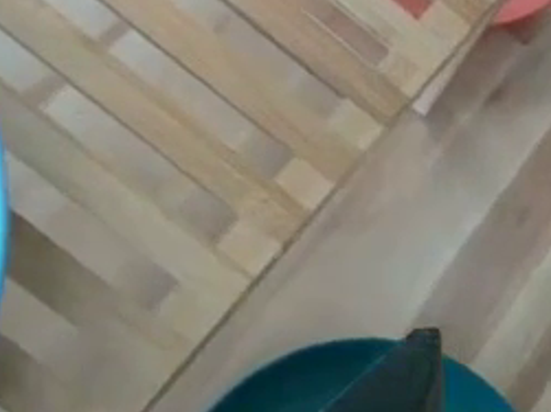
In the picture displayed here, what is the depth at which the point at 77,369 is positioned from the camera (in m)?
0.212

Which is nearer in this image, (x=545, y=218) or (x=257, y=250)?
(x=257, y=250)

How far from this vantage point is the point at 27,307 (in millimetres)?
216

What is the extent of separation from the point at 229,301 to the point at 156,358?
2.6cm

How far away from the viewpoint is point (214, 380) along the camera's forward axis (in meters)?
0.377

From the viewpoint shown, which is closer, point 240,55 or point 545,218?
point 240,55

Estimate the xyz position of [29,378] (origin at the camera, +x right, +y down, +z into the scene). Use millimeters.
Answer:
(-65, 47, 210)

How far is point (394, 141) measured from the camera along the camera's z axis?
0.425 m

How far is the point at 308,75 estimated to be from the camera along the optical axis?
0.244 m

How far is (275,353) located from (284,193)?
0.564ft

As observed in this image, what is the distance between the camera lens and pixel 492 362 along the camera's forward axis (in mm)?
388

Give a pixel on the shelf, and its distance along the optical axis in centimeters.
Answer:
(214, 69), 24.2 centimeters

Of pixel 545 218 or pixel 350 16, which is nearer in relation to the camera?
pixel 350 16

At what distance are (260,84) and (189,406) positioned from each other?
0.641ft

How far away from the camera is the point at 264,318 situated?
1.272ft

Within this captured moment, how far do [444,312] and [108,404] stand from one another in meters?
0.233

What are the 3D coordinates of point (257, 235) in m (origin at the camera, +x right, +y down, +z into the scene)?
(-0.005, 0.009, 0.227)

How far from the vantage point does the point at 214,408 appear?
1.119ft
